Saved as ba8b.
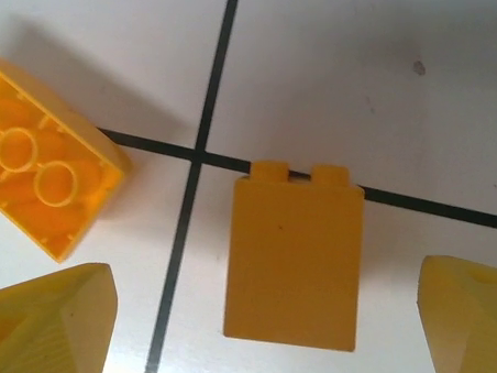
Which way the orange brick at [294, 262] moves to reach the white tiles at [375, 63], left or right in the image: right.
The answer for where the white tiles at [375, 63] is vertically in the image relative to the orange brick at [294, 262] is up.
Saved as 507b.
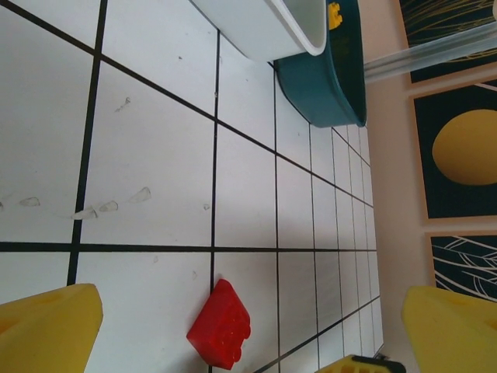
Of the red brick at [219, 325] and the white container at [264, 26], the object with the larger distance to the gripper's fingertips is the white container.
